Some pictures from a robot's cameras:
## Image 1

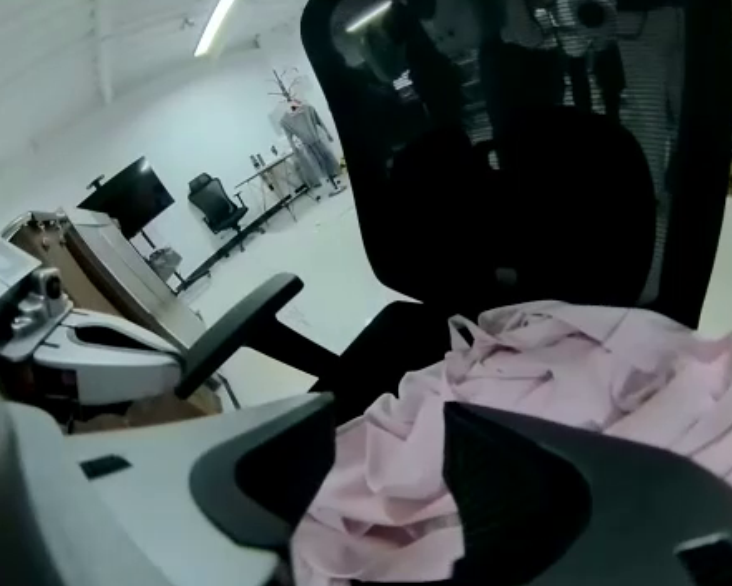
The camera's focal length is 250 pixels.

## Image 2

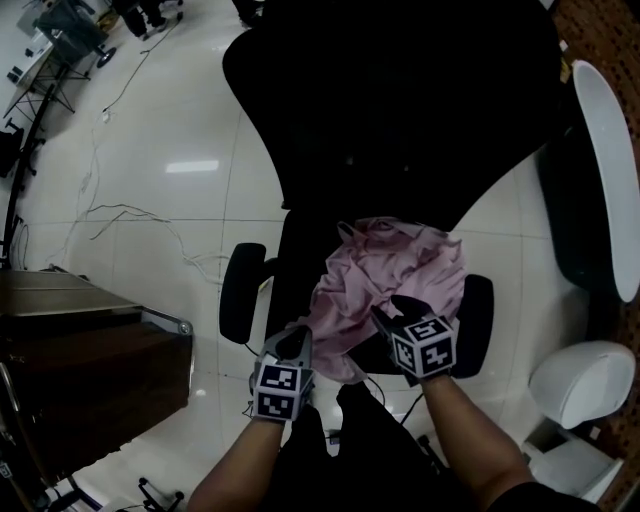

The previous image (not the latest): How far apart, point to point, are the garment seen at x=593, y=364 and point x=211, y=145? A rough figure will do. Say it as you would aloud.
Thirteen feet.
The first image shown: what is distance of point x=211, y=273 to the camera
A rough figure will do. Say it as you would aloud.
Ten feet.
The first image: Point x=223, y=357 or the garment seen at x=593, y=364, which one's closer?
The garment seen at x=593, y=364.
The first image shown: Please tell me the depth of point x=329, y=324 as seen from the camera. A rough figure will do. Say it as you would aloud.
Four feet.
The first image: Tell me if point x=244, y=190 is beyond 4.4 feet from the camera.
Yes.
